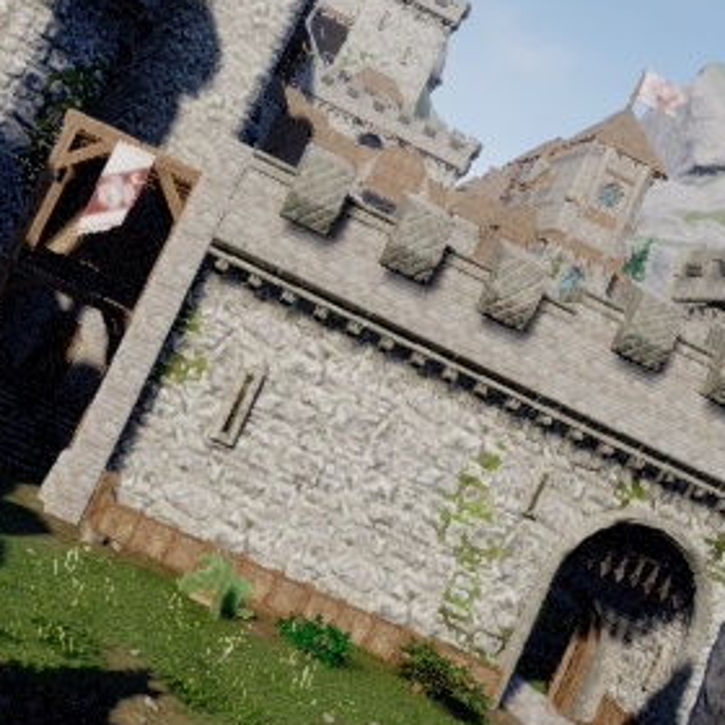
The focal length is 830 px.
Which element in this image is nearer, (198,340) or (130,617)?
(130,617)

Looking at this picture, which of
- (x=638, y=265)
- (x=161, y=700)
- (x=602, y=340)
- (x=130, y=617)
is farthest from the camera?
(x=638, y=265)

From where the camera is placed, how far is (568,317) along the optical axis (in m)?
24.2

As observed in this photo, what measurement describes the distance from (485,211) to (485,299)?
5265 cm

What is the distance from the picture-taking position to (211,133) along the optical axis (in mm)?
27275

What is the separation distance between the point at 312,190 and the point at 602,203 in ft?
174

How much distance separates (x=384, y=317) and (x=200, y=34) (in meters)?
12.4

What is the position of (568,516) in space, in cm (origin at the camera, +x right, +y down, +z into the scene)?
(553, 417, 2522)

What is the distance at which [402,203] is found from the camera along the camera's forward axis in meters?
22.8

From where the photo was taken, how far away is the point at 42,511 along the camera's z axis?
67.4 ft

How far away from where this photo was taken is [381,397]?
2341cm

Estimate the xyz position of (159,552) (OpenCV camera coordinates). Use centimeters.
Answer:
(-549, 494, 2188)

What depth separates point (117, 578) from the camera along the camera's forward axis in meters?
18.7

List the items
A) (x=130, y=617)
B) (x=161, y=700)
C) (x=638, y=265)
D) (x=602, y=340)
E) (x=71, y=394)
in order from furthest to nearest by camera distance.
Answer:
(x=638, y=265)
(x=71, y=394)
(x=602, y=340)
(x=130, y=617)
(x=161, y=700)

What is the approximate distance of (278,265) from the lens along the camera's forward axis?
855 inches

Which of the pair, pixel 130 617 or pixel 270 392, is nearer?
pixel 130 617

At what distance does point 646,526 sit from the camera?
25.7 metres

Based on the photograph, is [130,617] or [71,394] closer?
[130,617]

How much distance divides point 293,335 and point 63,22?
11.4m

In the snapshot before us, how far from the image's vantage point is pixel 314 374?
899 inches

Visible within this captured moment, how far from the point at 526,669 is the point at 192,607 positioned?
1593 centimetres

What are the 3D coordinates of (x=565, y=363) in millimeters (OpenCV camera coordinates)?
(5378, -120, 24248)

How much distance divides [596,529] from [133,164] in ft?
53.9
